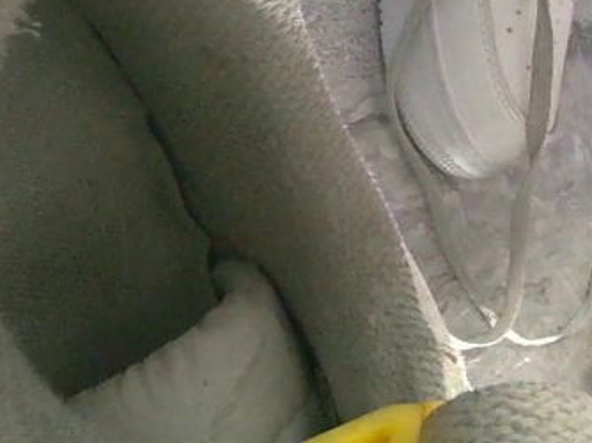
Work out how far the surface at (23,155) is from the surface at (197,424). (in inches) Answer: Approximately 2.3 inches
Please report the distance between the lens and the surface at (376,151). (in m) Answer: Approximately 0.266 metres
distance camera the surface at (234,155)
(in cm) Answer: Approximately 12.1 centimetres
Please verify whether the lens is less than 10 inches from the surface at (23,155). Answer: Yep
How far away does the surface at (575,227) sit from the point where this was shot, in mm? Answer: Approximately 377 millimetres
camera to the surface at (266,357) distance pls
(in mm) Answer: Approximately 122 millimetres
